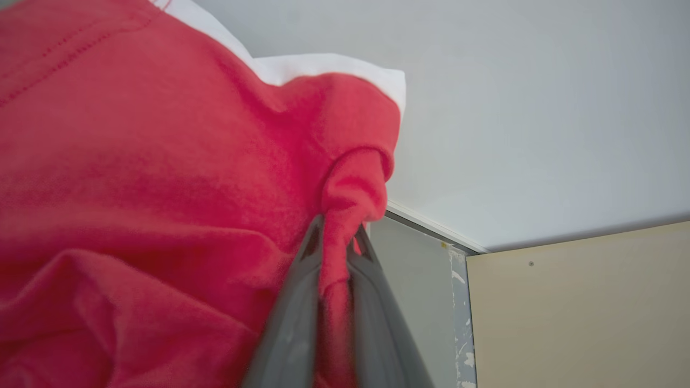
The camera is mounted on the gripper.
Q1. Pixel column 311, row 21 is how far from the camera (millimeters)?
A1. 306 mm.

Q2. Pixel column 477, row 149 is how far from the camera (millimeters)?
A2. 436 mm.

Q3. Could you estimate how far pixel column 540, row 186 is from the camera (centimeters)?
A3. 47.7 cm.

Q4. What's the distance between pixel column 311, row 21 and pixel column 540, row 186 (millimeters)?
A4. 469 mm.

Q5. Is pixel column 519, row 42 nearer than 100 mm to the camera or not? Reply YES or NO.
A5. NO.

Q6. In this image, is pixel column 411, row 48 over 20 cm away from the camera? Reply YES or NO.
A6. YES.

